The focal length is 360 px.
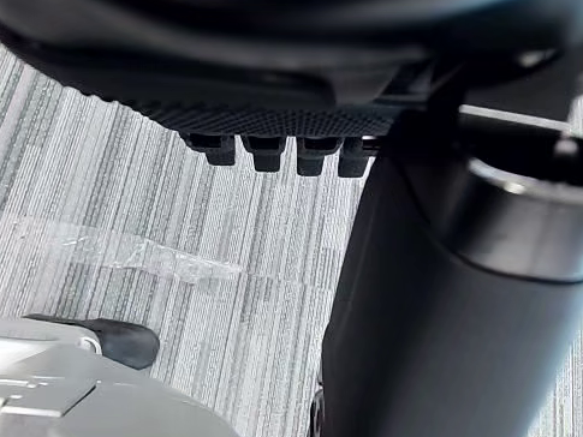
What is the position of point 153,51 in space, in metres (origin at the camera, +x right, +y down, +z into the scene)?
(-0.017, -0.021, 0.044)

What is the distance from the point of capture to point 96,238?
0.568m

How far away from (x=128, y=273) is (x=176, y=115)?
1.900 ft

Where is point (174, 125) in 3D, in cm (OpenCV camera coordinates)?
(-2.4, -1.9, 7.3)

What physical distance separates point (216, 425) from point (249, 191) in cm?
54.8

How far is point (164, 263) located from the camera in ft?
1.955

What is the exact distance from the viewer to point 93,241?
1.855 ft

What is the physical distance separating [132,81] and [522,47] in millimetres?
49

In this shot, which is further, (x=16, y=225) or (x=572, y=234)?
(x=16, y=225)

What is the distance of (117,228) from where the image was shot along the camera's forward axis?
1.905 ft

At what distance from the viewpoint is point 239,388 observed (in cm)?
60.4

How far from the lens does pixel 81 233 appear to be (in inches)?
22.12

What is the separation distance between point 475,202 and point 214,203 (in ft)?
2.055

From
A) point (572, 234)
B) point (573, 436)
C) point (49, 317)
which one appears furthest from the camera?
point (573, 436)

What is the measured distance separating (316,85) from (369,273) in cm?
2.6

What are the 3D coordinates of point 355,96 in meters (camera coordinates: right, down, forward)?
(0.008, -0.016, 0.048)

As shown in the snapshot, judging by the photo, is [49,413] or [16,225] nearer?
[49,413]

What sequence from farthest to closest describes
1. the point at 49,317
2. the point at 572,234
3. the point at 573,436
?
the point at 573,436
the point at 49,317
the point at 572,234

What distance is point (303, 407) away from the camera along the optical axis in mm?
637

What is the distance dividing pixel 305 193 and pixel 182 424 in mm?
602

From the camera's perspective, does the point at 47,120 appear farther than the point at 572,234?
Yes

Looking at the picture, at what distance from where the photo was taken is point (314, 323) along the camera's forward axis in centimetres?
67.0

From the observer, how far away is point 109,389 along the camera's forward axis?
139mm
